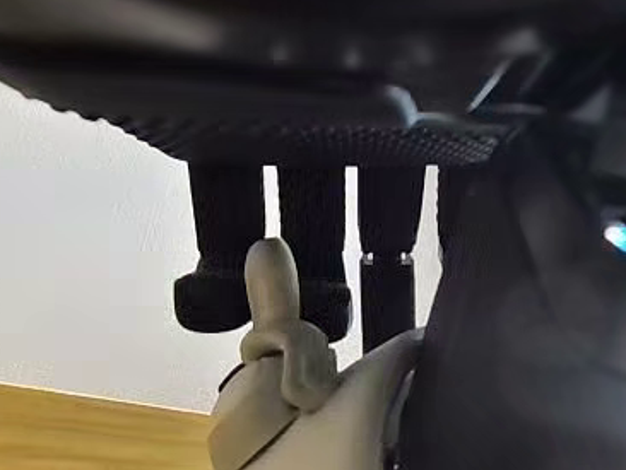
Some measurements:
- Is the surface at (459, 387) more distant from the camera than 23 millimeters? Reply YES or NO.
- YES.
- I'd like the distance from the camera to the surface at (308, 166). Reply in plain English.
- The surface at (308, 166) sits about 87 millimeters away.
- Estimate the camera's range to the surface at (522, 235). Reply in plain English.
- The camera is 54 millimeters from the surface at (522, 235).
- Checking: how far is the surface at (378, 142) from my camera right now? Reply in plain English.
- The depth is 75 millimeters.
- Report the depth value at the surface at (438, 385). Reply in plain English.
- It's 58 millimeters away.
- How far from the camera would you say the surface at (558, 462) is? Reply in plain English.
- Depth: 48 millimeters.
